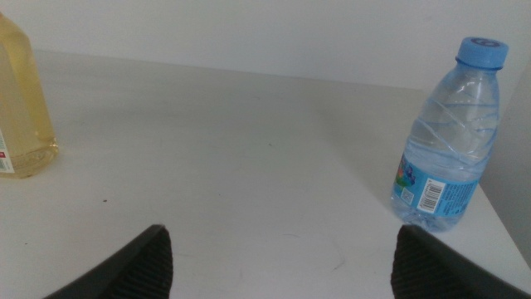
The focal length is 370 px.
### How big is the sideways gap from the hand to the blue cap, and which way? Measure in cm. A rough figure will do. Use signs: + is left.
-15

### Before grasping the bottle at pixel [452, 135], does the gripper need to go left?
no

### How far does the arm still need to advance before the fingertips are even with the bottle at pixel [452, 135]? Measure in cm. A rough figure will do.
18

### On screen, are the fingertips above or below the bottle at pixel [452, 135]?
below

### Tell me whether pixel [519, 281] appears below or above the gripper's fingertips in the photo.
below

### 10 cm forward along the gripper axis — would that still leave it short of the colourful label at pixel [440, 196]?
yes

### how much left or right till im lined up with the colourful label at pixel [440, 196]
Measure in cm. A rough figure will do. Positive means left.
-14

